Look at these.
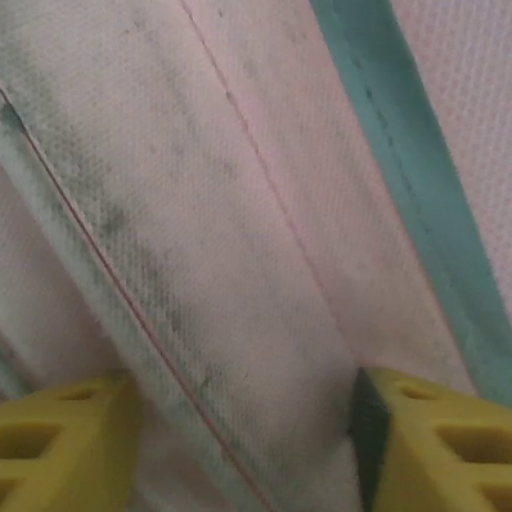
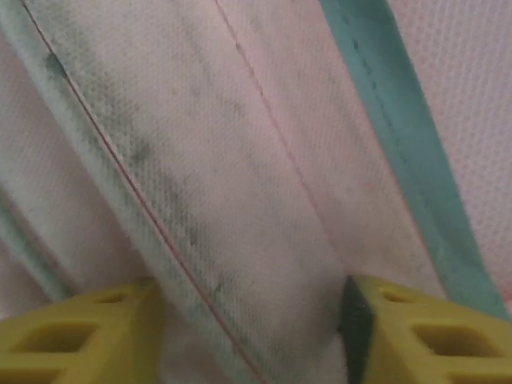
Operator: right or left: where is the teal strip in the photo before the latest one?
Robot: right
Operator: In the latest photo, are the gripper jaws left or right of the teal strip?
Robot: left
